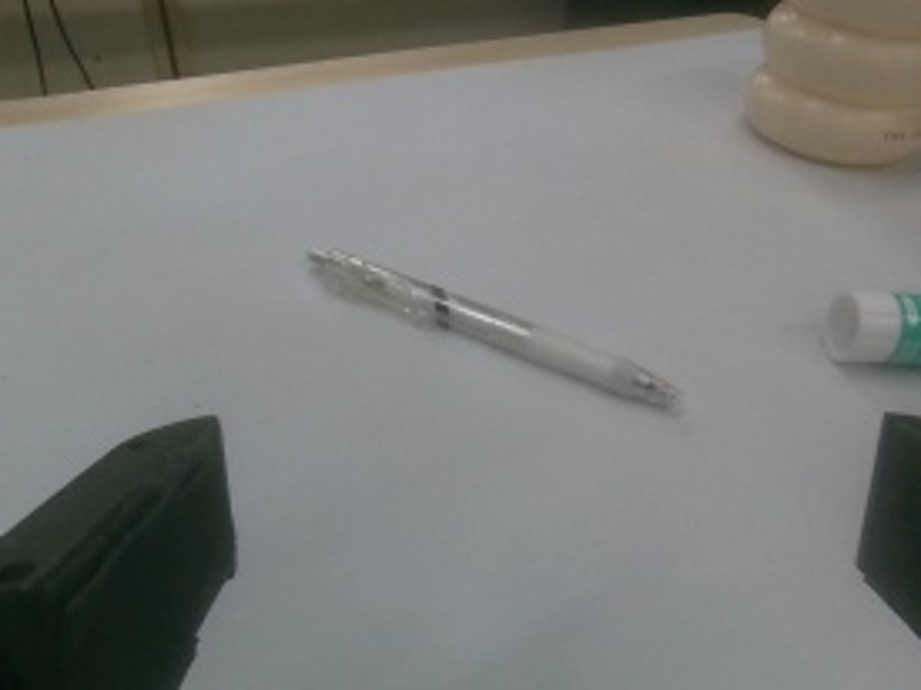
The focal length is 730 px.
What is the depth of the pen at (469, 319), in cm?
27.6
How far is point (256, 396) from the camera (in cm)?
22.8
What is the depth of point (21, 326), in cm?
24.5
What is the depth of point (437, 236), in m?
0.305
